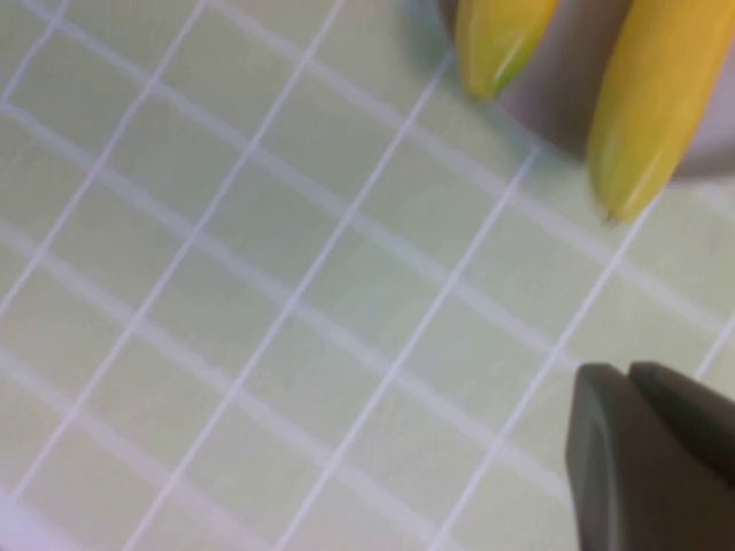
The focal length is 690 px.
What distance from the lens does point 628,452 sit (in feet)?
0.284

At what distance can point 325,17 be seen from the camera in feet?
0.950

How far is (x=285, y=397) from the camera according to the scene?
0.279 meters

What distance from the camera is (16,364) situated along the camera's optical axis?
285 mm

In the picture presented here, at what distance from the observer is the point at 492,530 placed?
0.270 m

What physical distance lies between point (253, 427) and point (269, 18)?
0.551ft

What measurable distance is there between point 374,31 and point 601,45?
9.1cm

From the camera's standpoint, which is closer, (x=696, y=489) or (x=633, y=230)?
(x=696, y=489)

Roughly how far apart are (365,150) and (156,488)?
0.159m

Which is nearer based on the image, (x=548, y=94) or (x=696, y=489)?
(x=696, y=489)

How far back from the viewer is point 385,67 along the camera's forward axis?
11.31 inches

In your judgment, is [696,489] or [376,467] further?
[376,467]

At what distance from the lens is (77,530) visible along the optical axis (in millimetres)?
277

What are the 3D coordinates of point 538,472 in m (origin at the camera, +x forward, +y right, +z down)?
(0.271, 0.067, 0.071)

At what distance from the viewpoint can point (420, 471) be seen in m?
0.274

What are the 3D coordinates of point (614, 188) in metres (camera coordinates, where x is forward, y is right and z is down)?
(0.242, 0.086, -0.035)

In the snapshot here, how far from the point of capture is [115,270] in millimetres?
286

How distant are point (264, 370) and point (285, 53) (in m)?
0.131

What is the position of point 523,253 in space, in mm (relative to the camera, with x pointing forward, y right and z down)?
(279, 63, -15)

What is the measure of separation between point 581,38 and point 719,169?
74mm

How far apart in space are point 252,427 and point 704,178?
0.202 meters
